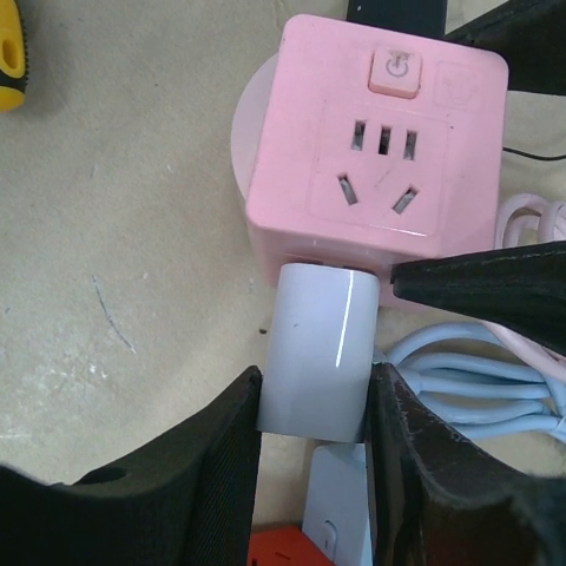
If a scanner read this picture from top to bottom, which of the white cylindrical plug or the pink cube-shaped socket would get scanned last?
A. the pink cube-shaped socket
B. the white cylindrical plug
B. the white cylindrical plug
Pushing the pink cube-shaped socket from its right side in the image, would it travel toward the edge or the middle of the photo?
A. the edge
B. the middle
B. the middle
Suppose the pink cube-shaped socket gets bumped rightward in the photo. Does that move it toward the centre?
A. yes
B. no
B. no
